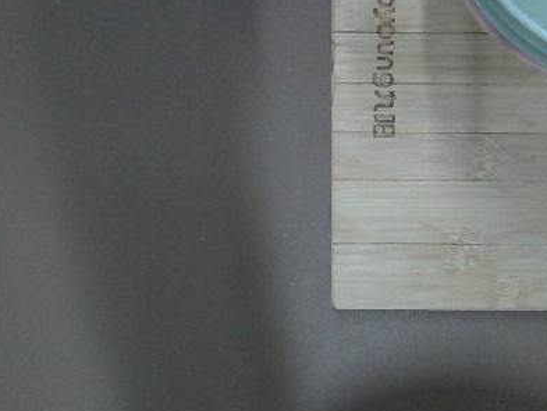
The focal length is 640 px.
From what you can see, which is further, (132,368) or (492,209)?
(132,368)

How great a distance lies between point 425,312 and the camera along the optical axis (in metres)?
0.325

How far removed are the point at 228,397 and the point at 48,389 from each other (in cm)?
9.5

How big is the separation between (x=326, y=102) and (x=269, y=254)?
0.267ft

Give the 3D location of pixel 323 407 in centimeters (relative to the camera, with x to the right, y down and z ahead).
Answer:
(2.7, 10.5, 34.4)

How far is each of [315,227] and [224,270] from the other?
0.051 metres

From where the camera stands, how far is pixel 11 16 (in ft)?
1.030

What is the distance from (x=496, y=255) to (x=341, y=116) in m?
0.099

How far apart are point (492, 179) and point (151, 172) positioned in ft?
0.540

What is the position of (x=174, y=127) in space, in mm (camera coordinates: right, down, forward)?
(-48, -38, 318)

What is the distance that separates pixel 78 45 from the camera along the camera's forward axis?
12.35 inches

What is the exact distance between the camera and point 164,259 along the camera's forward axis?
334mm

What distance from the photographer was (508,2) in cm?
17.6

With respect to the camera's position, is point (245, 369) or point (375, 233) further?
point (245, 369)

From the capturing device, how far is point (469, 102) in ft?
0.929

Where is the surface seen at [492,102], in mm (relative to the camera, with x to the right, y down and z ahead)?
(99, -47, 282)

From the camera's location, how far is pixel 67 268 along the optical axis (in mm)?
341

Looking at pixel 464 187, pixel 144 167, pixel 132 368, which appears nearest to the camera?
pixel 464 187

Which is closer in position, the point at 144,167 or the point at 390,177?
the point at 390,177

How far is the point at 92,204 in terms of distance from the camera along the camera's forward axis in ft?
1.088

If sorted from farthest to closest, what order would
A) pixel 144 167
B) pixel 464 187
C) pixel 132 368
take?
pixel 132 368 → pixel 144 167 → pixel 464 187

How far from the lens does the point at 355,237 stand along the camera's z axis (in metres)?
0.305

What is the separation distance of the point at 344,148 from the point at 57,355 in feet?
0.610
